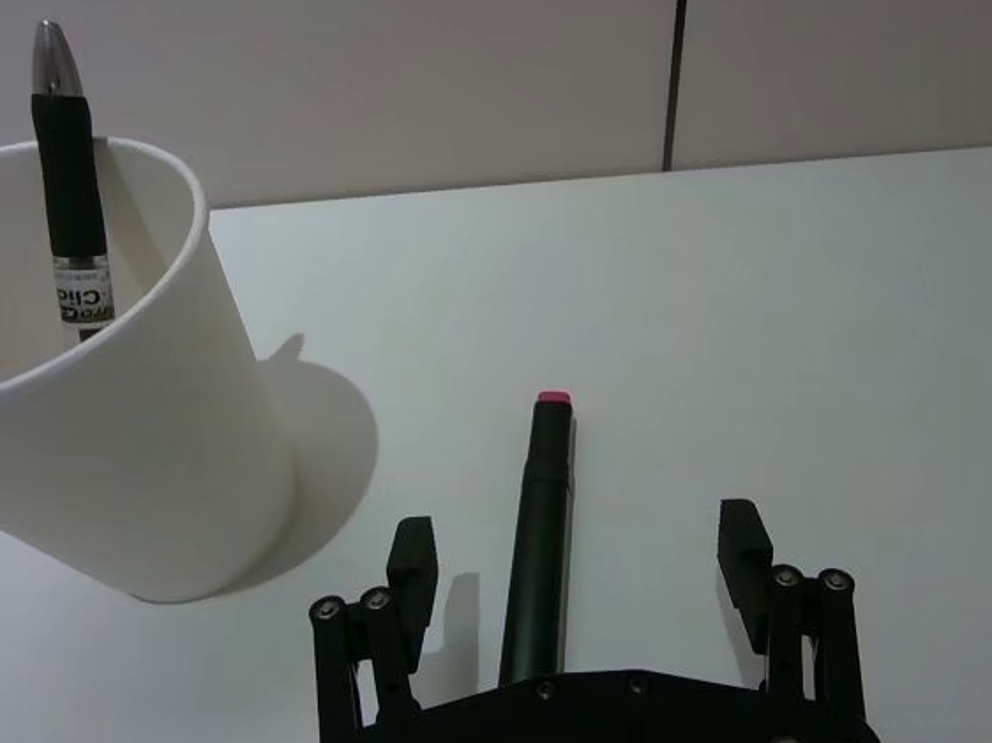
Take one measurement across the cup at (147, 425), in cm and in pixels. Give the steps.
Real size ≈ 13.1 cm
Edges: (147, 145), (147, 599)
Size in pixels = 599 - 145 = 454 px
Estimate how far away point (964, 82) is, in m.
0.33
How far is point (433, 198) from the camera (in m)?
0.34
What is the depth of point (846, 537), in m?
0.23
